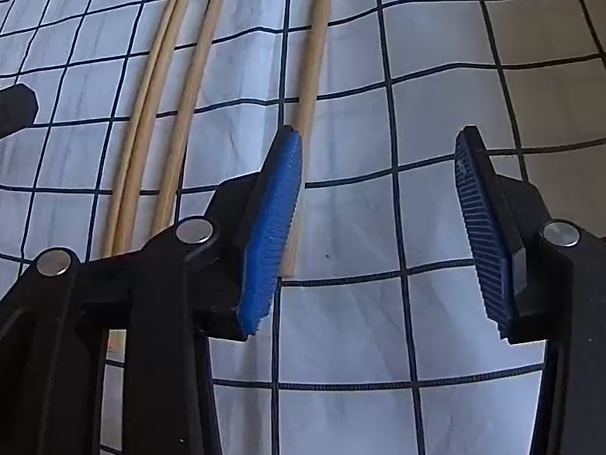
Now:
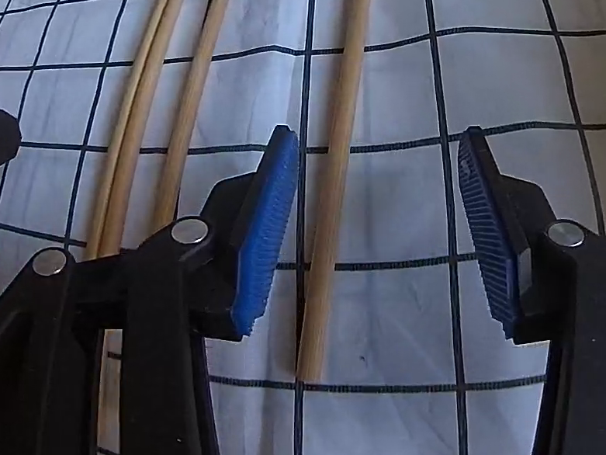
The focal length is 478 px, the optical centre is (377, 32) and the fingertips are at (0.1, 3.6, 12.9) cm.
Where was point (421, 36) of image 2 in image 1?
[371, 9]
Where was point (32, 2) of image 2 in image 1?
[62, 16]
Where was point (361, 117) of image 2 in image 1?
[325, 74]
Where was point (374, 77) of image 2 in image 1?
[336, 44]
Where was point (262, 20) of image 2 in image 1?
[249, 9]
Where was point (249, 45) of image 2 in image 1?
[240, 29]
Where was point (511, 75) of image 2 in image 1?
[443, 34]
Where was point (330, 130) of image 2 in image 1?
[300, 86]
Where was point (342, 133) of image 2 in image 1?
[310, 86]
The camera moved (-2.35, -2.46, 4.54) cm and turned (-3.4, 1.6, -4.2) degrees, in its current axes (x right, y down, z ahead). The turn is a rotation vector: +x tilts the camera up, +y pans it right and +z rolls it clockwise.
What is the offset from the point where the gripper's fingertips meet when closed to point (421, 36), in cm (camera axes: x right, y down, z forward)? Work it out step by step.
In image 1: (371, 9)
Lens distortion: small
Without the rotation = (371, 9) rotated by (3.4, -1.6, 4.2) degrees = (360, -20)
Disparity in x = 360 - 421 = -61 px
Pixels from centre = 360 - 377 = -17 px
Depth = (focal length × move right - pixels from centre × move ahead) / disparity = (478 × (-2.35) - (-17) × 4.54) / (-61) = (-1123.3 - (-77.18)) / (-61) = -1046.12 / (-61) = 17.1 cm
Right of the camera = (x - centre x) × depth / focal length = (421 - 377) × 17.1 / 478 = 1.6 cm
Down from the camera = (y - centre y) × depth / focal length = (36 - 32) × 17.1 / 478 = 0.1 cm
Offset = (right, down, depth) - fingertips = (1.6, 0.1, 17.1) - (0.1, 3.6, 12.9) = (1.5, -3.5, 4.2) cm
Would the fingertips close on that exact spot? no
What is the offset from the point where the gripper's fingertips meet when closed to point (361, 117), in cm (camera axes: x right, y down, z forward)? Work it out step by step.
In image 1: (325, 74)
Lens distortion: small
Without the rotation = (325, 74) rotated by (3.4, -1.6, 4.2) degrees = (310, 41)
Disparity in y = 41 - 117 = -76 px
Pixels from centre = 41 - 32 = 9 px
Depth = (focal length × move down - pixels from centre × move ahead) / disparity = (478 × (-2.46) - 9 × 4.54) / (-76) = (-1175.88 - 40.86) / (-76) = -1216.74 / (-76) = 16.0 cm
Right of the camera = (x - centre x) × depth / focal length = (361 - 377) × 16.0 / 478 = -0.5 cm
Down from the camera = (y - centre y) × depth / focal length = (117 - 32) × 16.0 / 478 = 2.8 cm
Offset = (right, down, depth) - fingertips = (-0.5, 2.8, 16.0) - (0.1, 3.6, 12.9) = (-0.6, -0.8, 3.1) cm
Would the fingertips close on that exact spot? no
